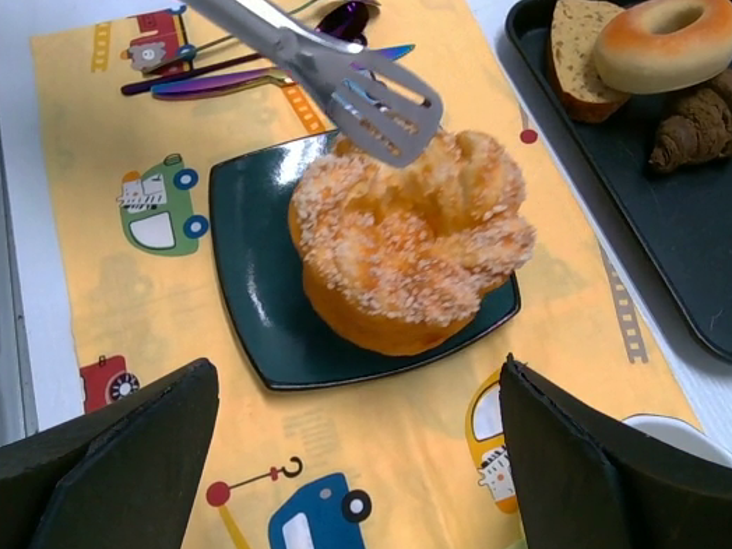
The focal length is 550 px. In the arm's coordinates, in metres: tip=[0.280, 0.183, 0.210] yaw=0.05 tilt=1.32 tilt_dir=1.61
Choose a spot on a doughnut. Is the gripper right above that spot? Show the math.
Doughnut: at (671, 42)
Spot straight below the gripper: (355, 475)
Offset right in the image ≈ 0.205 m
Offset up in the image ≈ 0.275 m
Image right, in the arm's axes = (cos(yaw), sin(yaw)) = (cos(0.05), sin(0.05)) = (0.999, 0.050)
Image up, in the arm's axes = (-sin(yaw), cos(yaw)) = (-0.050, 0.999)
Move = offset right × image right + offset up × image up = 0.205 × (0.999, 0.050) + 0.275 × (-0.050, 0.999) = (0.191, 0.285) m
Goal = tip + move = (0.280, 0.183) + (0.191, 0.285) = (0.471, 0.468) m
Distance to move = √(0.191² + 0.285²) = 0.343 m
Lined up (within 0.02 m)? 0.343 ≥ 0.02, so no
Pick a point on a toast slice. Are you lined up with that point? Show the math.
Toast slice: at (579, 18)
Spot straight below the gripper: (355, 475)
Offset right in the image ≈ 0.171 m
Offset up in the image ≈ 0.358 m
Image right, in the arm's axes = (cos(yaw), sin(yaw)) = (cos(0.05), sin(0.05)) = (0.999, 0.050)
Image up, in the arm's axes = (-sin(yaw), cos(yaw)) = (-0.050, 0.999)
Move = offset right × image right + offset up × image up = 0.171 × (0.999, 0.050) + 0.358 × (-0.050, 0.999) = (0.153, 0.366) m
Goal = tip + move = (0.280, 0.183) + (0.153, 0.366) = (0.433, 0.549) m
Distance to move = √(0.153² + 0.366²) = 0.397 m
Lined up (within 0.02 m)? 0.397 ≥ 0.02, so no
